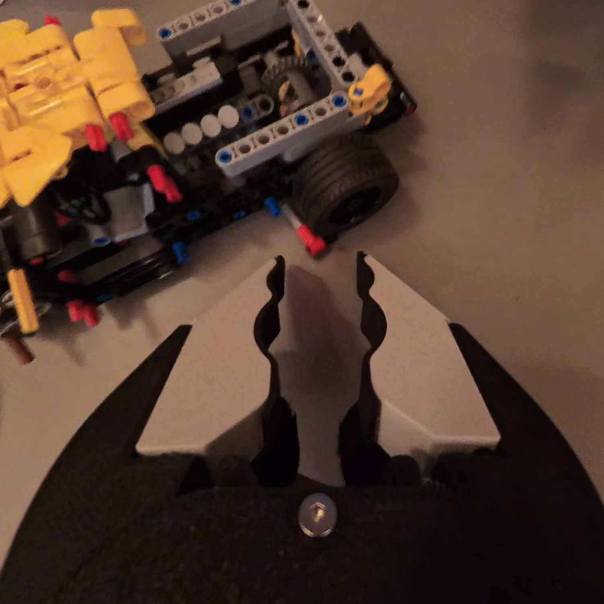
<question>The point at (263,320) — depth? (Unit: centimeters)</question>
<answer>9.9cm</answer>
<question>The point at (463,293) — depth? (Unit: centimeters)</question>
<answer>15.4cm</answer>
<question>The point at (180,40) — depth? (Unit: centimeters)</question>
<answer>13.6cm</answer>
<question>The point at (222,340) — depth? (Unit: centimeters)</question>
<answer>9.0cm</answer>
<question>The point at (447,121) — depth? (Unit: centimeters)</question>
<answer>16.4cm</answer>
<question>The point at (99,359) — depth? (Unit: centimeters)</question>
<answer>16.7cm</answer>
